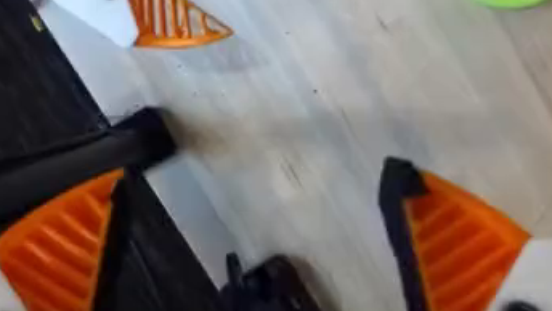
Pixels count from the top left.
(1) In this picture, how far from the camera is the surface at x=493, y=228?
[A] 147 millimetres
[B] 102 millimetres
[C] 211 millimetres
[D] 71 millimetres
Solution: A
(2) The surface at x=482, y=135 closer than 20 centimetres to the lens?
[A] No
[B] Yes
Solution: A
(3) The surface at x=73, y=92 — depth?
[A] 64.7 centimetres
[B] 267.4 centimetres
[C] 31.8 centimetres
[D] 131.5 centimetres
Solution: D
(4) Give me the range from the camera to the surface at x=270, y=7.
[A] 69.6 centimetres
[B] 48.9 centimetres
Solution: B
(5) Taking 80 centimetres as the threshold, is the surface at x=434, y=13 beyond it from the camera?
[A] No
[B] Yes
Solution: A
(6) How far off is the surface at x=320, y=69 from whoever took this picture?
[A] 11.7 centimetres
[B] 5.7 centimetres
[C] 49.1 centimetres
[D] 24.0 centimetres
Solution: C
